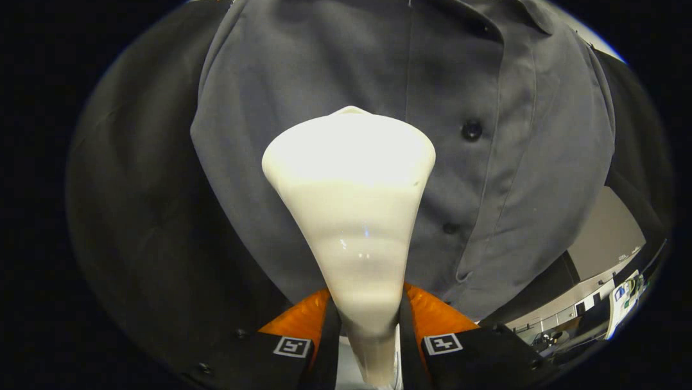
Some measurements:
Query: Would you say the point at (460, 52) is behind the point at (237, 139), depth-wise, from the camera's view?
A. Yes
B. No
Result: B
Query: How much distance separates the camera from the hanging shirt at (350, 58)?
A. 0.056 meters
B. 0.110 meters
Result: B
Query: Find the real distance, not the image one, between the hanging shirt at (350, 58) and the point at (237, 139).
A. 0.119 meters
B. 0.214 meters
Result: A
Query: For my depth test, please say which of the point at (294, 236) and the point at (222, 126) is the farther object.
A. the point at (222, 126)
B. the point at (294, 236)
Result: B
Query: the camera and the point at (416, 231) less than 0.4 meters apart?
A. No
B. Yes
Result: B
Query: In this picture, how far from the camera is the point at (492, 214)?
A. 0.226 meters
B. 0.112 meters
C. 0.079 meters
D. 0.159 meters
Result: D
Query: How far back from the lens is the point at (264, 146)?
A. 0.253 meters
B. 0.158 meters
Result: B
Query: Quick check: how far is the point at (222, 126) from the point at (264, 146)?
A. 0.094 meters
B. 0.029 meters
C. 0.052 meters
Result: C
